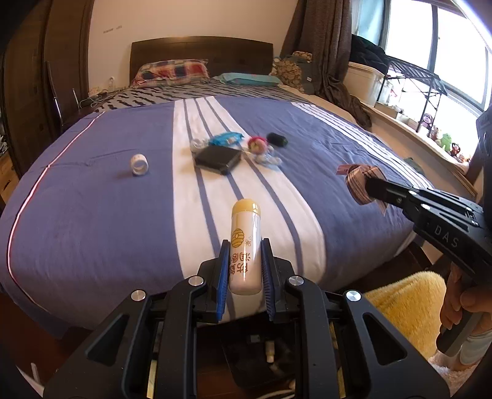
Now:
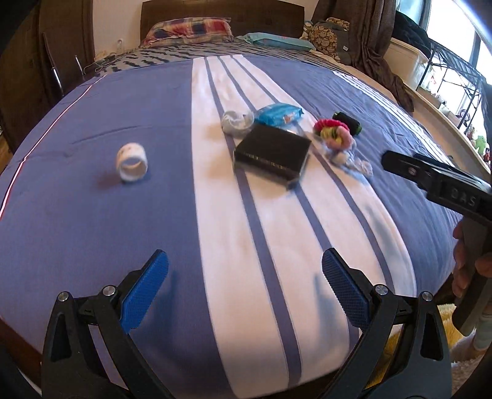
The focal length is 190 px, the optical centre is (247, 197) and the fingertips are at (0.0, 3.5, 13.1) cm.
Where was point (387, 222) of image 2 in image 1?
[290, 189]
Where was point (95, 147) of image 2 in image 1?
[108, 161]
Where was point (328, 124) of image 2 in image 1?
[253, 139]
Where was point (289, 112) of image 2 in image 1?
[231, 136]
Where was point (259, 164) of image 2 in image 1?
[207, 164]
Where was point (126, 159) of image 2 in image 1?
[137, 162]
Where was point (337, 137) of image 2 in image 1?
[256, 146]
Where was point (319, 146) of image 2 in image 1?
[250, 154]
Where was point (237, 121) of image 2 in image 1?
[200, 144]
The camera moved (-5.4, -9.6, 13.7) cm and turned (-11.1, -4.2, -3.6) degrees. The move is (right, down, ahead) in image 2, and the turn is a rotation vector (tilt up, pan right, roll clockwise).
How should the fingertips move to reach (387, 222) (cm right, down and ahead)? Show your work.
Match in image 1: (290, 189)
Lens distortion: too large to triangulate
Estimated depth: about 16.3 cm
Right of the camera: about 15.3 cm
Down from the camera: about 2.7 cm
Offset = (right, down, depth) - fingertips = (15.3, 2.7, 16.3) - (0.0, 3.5, 13.1) = (15.3, -0.8, 3.2) cm
Would closing now pinch that exact spot? no
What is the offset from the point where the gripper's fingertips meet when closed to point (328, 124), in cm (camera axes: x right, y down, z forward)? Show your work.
Match in image 1: (253, 139)
Lens distortion: too large to triangulate
Estimated depth: about 21.7 cm
Right of the camera: about 10.6 cm
Down from the camera: about -9.6 cm
Offset = (right, down, depth) - fingertips = (10.6, -9.6, 21.7) - (0.0, 3.5, 13.1) = (10.6, -13.1, 8.6) cm
Would closing now pinch that exact spot? no
